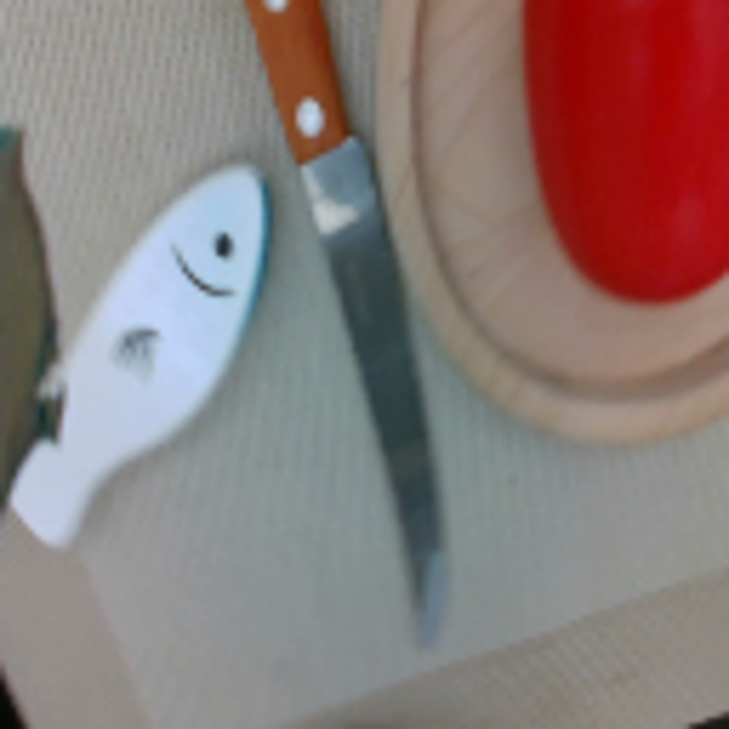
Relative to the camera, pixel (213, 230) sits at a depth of 17.1 cm.
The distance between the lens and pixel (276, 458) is 19.7 cm.
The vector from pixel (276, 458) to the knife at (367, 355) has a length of 3.5 cm.
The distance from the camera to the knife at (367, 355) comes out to 18.6 cm.
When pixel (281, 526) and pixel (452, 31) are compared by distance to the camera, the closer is pixel (452, 31).
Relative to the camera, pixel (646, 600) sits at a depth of 20.9 cm.
